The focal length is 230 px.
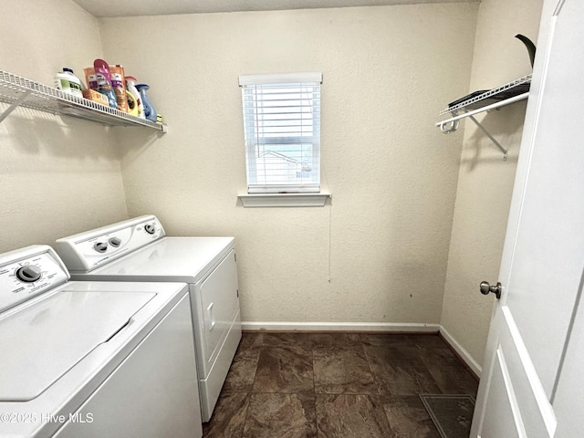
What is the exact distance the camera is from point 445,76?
1.64 m

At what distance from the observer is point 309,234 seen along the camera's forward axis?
6.26ft

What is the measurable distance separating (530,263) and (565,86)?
17.1 inches

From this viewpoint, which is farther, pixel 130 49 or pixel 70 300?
pixel 130 49

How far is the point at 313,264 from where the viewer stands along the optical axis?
1954 mm

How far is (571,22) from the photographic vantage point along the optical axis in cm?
54

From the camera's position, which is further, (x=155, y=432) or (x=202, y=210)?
(x=202, y=210)

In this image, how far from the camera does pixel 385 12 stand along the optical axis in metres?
1.59

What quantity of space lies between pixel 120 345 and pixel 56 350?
0.16 metres

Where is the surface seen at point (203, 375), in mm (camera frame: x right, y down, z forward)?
(-461, 819, 1229)

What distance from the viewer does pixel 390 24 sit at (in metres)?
1.60

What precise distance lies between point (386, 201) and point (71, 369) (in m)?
1.85

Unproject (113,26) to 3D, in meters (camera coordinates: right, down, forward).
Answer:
(-1.27, -1.37, 1.68)

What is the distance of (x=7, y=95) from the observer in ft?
3.49

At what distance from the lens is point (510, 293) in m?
0.75

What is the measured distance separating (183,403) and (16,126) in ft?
5.10

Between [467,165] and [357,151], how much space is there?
768 mm

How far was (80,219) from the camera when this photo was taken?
1.50 m

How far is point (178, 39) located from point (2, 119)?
3.89ft

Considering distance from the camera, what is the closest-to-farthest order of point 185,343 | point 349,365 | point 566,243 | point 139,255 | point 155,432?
point 566,243 < point 155,432 < point 185,343 < point 139,255 < point 349,365

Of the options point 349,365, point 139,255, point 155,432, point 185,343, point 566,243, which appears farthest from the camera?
point 349,365

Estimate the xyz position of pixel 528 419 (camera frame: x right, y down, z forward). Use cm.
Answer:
(57, 48, 56)

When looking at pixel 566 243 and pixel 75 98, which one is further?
pixel 75 98
